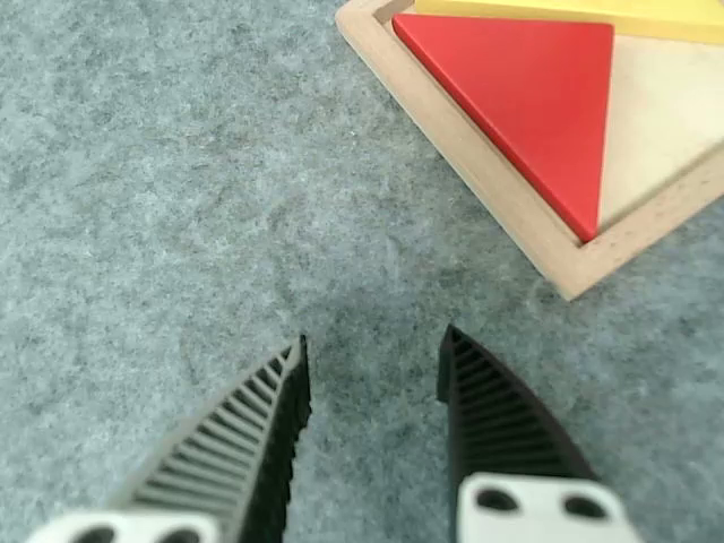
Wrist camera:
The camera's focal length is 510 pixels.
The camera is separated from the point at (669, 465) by 0.12 meters.
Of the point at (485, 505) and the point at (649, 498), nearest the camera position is the point at (485, 505).
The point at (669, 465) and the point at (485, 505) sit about 0.07 meters from each other.
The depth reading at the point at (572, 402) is 0.12 meters.
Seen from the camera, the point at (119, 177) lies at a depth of 0.16 meters.
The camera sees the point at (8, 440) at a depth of 0.15 meters.
